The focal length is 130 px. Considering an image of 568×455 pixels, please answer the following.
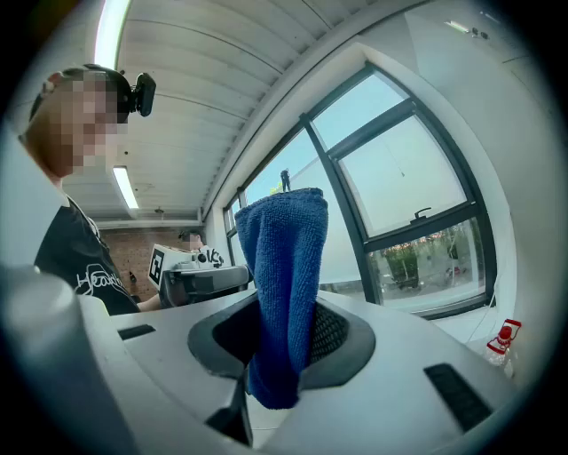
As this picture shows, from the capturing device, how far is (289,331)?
73 mm

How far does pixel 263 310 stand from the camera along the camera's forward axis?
0.078 metres

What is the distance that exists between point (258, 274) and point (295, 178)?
5.031ft

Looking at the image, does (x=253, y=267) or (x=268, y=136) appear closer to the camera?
(x=253, y=267)

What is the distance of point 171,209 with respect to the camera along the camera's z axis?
273.3 centimetres

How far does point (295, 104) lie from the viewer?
1.149m

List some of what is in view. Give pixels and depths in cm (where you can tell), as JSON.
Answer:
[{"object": "blue cloth", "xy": [282, 293], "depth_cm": 7.7}, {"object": "window glass", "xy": [408, 191]}]

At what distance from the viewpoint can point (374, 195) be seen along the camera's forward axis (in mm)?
929

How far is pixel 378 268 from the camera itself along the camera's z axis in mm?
943

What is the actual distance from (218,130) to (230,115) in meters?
0.271

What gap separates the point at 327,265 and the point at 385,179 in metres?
0.918

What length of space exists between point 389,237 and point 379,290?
467mm

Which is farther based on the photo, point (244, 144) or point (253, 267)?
point (244, 144)

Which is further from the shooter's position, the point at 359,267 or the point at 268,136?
the point at 268,136

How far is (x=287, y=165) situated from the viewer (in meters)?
1.585

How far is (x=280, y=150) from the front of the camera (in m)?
1.637

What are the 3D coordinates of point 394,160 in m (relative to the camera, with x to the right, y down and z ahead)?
(0.832, -0.487, 0.792)

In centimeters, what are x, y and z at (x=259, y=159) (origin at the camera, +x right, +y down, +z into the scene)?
(-38.0, -97.3, 187.2)
